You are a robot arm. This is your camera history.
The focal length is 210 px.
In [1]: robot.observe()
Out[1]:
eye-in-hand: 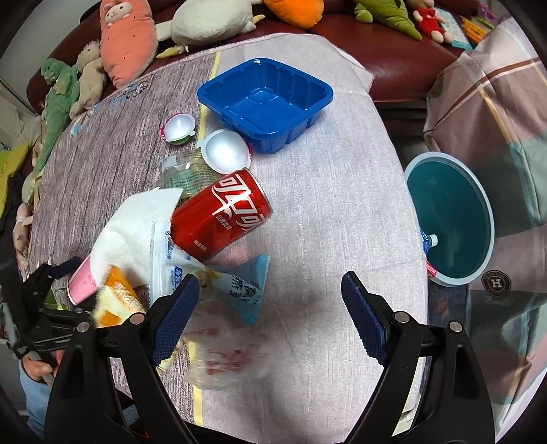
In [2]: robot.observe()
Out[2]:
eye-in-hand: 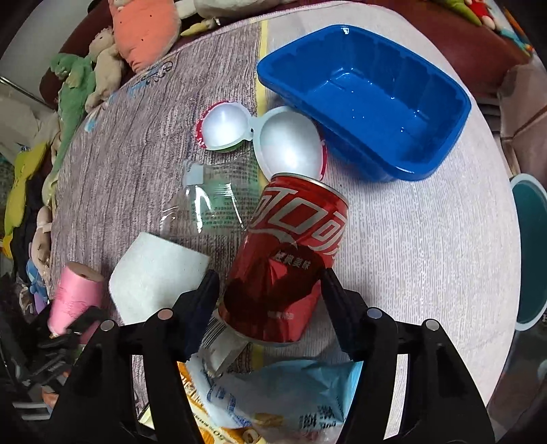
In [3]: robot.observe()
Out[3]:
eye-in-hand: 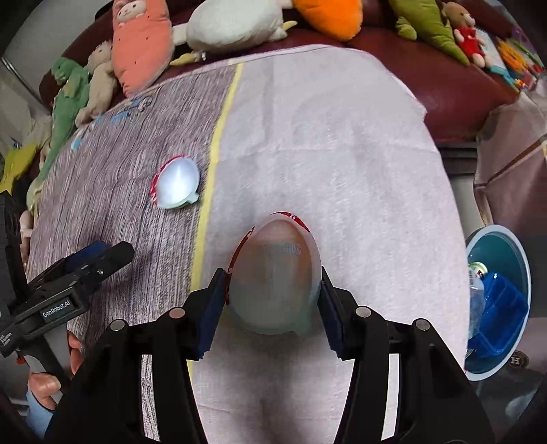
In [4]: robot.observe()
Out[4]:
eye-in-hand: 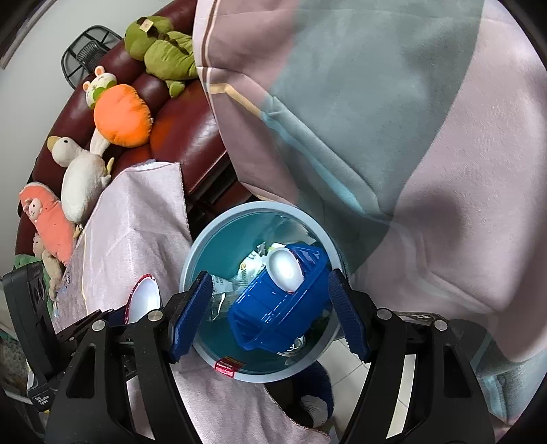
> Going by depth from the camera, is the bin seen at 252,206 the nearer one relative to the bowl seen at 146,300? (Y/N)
N
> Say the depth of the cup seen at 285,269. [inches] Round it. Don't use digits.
Twelve inches
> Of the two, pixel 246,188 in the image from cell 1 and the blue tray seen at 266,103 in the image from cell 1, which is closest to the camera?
Pixel 246,188 in the image from cell 1
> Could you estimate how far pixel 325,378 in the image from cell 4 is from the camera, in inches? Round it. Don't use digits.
Nineteen inches
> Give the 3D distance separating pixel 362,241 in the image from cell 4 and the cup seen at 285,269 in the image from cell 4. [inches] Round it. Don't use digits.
Five inches
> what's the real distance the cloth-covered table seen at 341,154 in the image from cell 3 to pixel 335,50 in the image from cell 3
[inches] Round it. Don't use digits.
Nine inches
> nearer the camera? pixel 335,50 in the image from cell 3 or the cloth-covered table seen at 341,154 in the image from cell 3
The cloth-covered table seen at 341,154 in the image from cell 3
